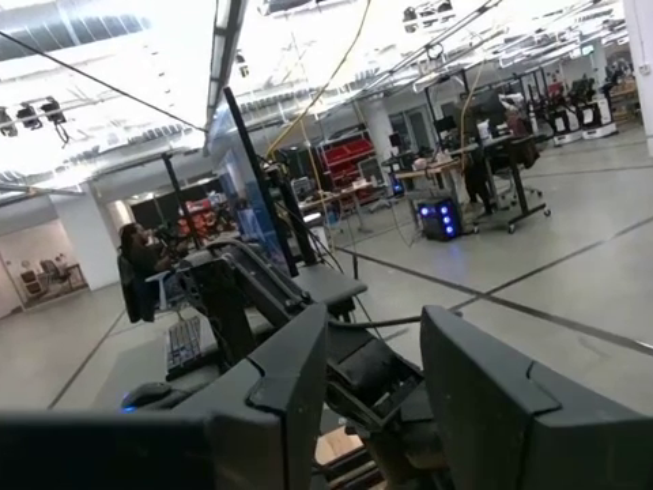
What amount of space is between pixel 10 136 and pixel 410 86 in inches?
182.15

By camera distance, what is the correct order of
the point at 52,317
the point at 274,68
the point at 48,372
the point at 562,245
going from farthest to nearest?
1. the point at 52,317
2. the point at 274,68
3. the point at 48,372
4. the point at 562,245

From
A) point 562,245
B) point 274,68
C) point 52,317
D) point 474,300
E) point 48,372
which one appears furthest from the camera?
point 52,317

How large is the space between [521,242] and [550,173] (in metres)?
2.31

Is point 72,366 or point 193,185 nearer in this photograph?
point 72,366

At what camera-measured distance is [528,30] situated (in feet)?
18.93

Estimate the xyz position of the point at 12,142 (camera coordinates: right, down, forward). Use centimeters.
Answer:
(-335.0, -109.8, 475.3)

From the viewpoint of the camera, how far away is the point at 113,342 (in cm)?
479.0

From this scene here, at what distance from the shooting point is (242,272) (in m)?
0.50

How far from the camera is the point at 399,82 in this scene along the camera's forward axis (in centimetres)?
568.1

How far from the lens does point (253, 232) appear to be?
4.076ft

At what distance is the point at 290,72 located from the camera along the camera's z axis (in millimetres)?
5132

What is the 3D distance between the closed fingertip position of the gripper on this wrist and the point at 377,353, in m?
0.34

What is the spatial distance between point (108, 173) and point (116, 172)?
0.09m

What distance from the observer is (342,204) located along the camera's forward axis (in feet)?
20.42

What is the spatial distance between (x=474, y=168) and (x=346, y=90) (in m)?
1.87

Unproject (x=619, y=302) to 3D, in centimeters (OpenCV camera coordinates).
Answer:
(182.5, 36.0, 271.0)

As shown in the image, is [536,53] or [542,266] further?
[536,53]

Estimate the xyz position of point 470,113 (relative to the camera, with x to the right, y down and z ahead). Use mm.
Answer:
(1659, -1517, 5091)

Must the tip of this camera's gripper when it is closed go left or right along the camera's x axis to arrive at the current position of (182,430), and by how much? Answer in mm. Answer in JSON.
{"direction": "left", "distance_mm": 24}

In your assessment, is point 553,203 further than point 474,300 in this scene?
Yes

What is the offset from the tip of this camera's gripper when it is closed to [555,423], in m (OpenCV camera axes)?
(0.016, 0.004, -0.054)

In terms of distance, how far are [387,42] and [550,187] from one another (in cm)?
276.3

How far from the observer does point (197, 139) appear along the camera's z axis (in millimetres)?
5558

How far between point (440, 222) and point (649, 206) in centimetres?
208.0

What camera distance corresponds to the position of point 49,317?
5554 millimetres

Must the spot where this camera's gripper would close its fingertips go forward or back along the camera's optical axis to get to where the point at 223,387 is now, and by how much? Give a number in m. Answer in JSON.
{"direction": "back", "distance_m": 0.043}
